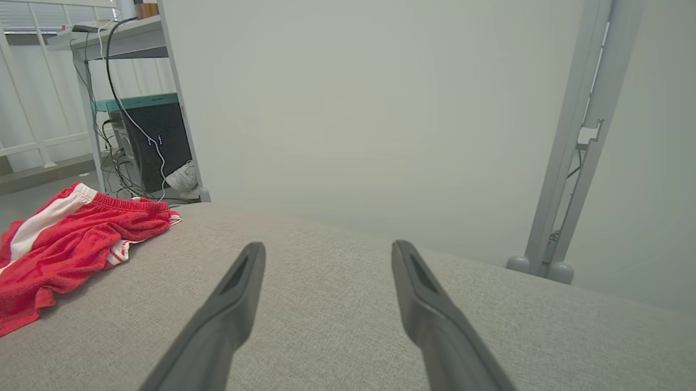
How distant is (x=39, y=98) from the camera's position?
199.9 centimetres

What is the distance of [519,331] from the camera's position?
273 millimetres

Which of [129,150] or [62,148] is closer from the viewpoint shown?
[129,150]

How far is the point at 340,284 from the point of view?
1.093ft

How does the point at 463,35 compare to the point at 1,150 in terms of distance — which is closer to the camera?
the point at 463,35

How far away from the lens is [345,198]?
79.8 cm

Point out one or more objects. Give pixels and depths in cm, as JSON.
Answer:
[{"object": "garment", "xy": [64, 249], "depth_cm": 34.6}]

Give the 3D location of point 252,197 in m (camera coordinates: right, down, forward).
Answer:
(-0.302, 0.005, 0.973)

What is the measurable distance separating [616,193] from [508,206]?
0.527 feet

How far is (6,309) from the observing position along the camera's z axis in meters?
0.271

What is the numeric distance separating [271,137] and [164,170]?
98.1cm

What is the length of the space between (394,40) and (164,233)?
0.534 meters

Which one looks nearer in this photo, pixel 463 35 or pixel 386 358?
pixel 386 358

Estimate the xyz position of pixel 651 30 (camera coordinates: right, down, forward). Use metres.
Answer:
(0.418, -0.228, 0.462)

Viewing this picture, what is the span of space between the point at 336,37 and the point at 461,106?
292 millimetres

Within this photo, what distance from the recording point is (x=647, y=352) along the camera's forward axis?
254mm

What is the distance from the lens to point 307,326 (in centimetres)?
27.2

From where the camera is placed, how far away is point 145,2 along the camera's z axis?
1.092 meters
